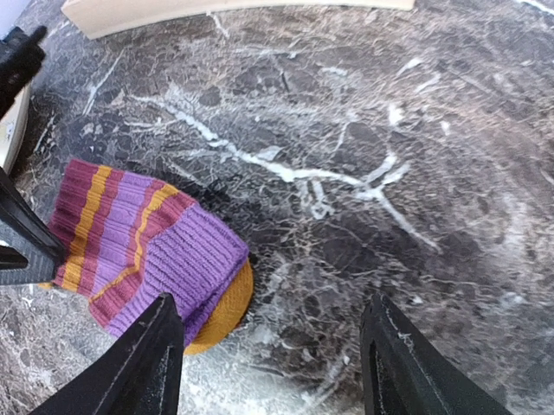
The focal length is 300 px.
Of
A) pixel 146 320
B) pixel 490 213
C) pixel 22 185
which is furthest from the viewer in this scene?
pixel 22 185

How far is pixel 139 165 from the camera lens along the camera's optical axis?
0.181 m

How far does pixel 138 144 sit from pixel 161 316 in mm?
152

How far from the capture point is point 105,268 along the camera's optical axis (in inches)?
6.09

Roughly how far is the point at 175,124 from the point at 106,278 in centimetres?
10.6

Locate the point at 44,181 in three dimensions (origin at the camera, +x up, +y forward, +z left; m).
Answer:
(0.023, 0.204, 0.191)

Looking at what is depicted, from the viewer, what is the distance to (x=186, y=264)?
12.7 centimetres

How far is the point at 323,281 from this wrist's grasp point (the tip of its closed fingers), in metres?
0.064

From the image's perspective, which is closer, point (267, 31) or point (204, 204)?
point (204, 204)

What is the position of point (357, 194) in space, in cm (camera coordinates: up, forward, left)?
(0.7, 14.6, -4.5)

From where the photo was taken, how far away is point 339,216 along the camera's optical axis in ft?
0.476

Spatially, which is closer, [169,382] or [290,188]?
[169,382]

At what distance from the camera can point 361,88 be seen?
0.160 metres

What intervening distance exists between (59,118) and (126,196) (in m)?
0.147

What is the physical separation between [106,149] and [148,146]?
40 millimetres

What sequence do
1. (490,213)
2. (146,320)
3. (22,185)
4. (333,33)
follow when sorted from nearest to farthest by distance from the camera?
(146,320) < (490,213) < (333,33) < (22,185)

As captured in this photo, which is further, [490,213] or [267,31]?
[267,31]

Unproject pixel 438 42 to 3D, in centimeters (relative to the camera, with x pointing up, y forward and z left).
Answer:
(11.2, 15.7, -11.5)

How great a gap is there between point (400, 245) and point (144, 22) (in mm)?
276

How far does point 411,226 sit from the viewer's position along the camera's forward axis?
0.446 feet

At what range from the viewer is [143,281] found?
0.127 meters

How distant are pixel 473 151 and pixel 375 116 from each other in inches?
2.37

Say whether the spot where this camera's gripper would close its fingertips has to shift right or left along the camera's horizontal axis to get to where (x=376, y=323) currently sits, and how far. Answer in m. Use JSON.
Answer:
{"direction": "right", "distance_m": 0.027}

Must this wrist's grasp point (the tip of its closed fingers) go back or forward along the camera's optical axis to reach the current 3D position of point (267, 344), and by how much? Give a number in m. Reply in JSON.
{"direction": "forward", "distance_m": 0.056}

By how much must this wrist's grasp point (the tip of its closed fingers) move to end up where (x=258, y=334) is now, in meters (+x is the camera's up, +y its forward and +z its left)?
(-0.033, 0.059, 0.006)

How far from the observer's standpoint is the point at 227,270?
12.6 cm

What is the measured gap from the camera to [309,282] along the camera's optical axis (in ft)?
0.461
